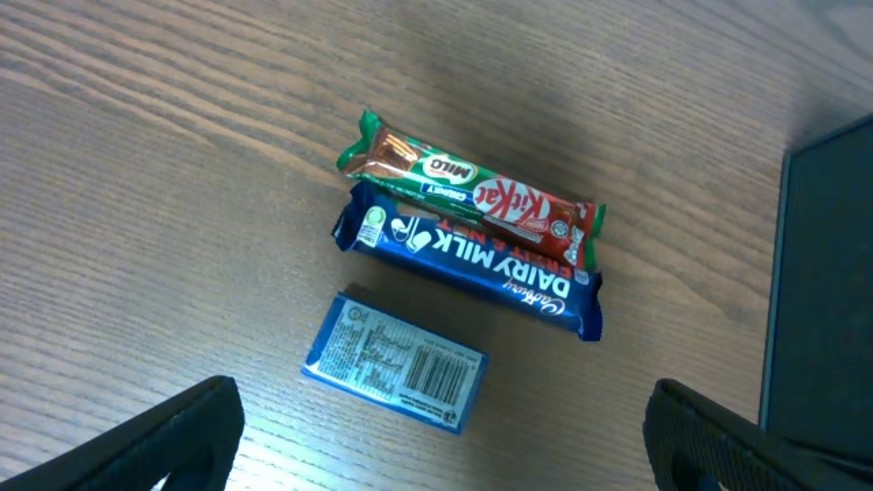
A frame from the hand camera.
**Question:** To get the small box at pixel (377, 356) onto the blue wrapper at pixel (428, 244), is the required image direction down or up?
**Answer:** up

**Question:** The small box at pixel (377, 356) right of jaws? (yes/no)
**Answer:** no

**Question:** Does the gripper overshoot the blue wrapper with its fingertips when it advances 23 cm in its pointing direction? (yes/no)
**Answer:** yes

